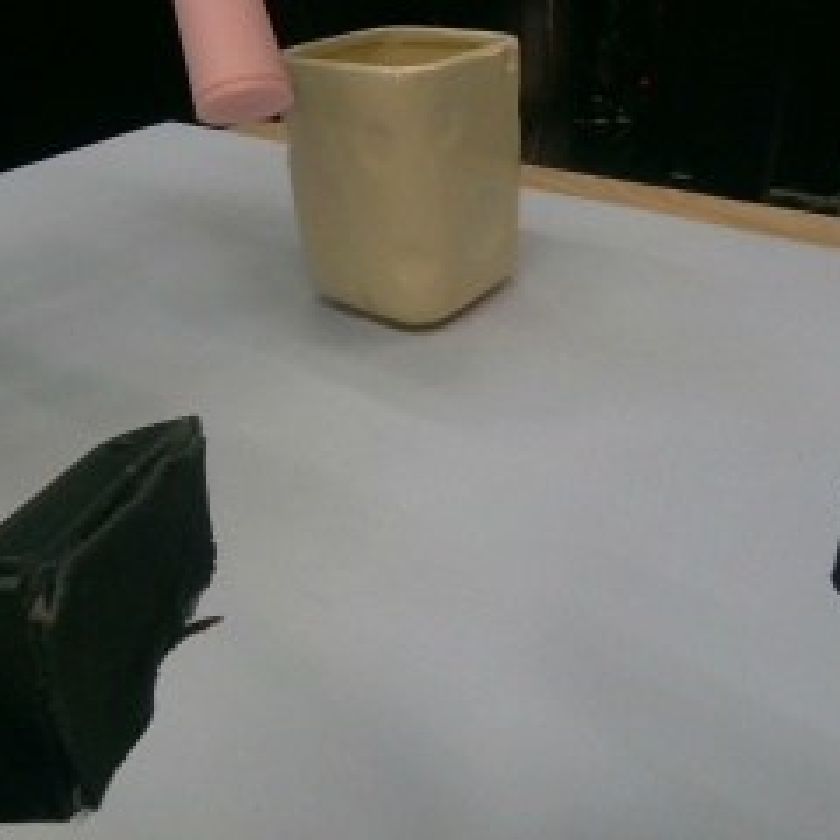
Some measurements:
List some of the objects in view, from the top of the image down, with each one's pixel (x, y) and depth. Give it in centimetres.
1. pink cylindrical object: [236, 75]; 23.6 cm
2. beige ceramic cup: [404, 141]; 28.7 cm

